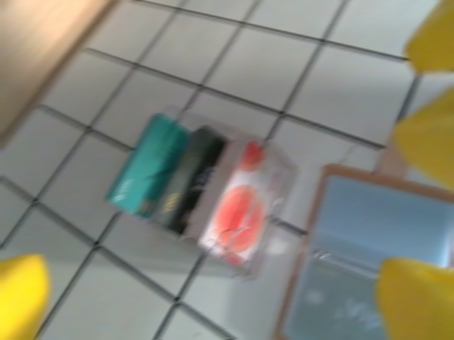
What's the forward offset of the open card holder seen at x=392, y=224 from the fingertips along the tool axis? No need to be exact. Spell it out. One hundred fifty-six millimetres
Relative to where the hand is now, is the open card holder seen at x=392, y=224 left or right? Right
